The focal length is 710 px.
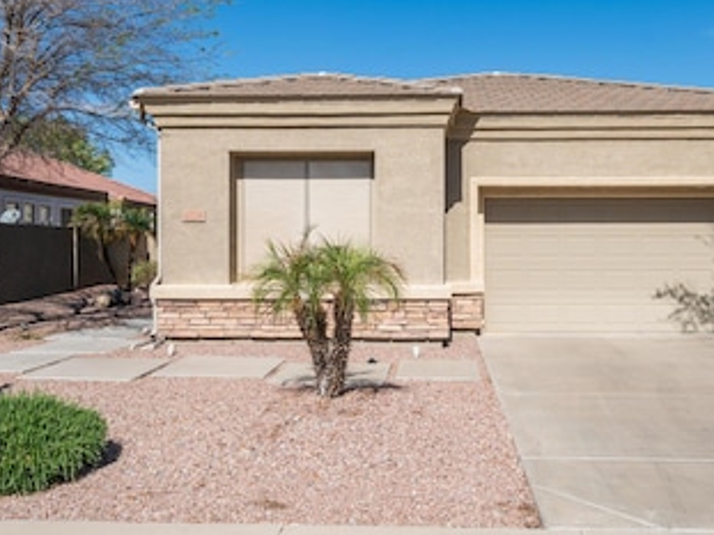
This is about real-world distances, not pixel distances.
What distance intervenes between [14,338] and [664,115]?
1155 cm

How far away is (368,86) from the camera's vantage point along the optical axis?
39.0ft

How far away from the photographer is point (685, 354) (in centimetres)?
1029

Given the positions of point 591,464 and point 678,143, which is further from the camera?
point 678,143

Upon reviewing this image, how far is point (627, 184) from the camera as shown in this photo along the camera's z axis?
38.8 feet

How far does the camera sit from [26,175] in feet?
80.4

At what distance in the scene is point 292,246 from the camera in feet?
39.4

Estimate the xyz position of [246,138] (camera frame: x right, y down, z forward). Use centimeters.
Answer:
(-173, -211, 1189)

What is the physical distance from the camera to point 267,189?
12.1 meters

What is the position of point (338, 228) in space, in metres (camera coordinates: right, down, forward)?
(-0.25, -0.66, 11.95)

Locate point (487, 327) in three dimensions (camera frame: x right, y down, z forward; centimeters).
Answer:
(238, 107, 1255)

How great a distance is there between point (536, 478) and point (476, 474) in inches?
18.2

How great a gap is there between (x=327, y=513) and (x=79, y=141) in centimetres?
1096

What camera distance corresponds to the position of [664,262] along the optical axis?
12135 millimetres

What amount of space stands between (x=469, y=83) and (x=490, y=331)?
5629 millimetres

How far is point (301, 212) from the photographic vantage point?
12.1 meters

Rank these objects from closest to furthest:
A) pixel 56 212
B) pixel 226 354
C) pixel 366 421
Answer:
pixel 366 421
pixel 226 354
pixel 56 212

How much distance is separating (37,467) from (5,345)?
7360mm

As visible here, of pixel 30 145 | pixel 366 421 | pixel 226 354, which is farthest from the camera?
pixel 30 145

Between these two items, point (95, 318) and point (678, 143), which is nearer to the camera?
point (678, 143)

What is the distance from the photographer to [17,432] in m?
5.56

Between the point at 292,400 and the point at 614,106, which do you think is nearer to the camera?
the point at 292,400

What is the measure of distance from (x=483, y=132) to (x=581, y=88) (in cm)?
314
